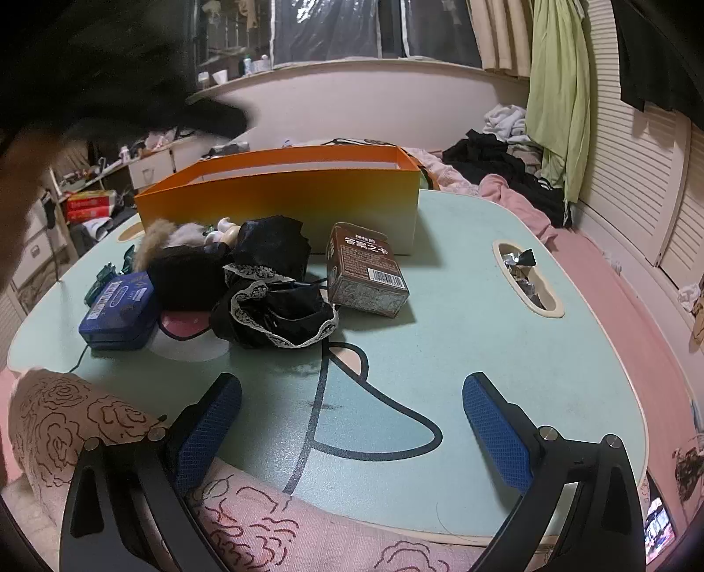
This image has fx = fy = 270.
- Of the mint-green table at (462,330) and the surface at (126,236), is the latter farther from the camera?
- Yep.
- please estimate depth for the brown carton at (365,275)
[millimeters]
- ~141 millimeters.
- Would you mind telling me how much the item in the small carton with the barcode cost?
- I'm afraid I can't tell its price from the photo.
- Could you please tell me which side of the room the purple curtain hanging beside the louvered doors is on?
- The right, but it's light green.
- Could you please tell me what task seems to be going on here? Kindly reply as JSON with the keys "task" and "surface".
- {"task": "handling or sorting small items on a table, possibly to put them in a box", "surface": "small table"}
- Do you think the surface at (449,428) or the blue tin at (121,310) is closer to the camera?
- The surface at (449,428).
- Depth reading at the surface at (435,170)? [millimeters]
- ~656 millimeters.
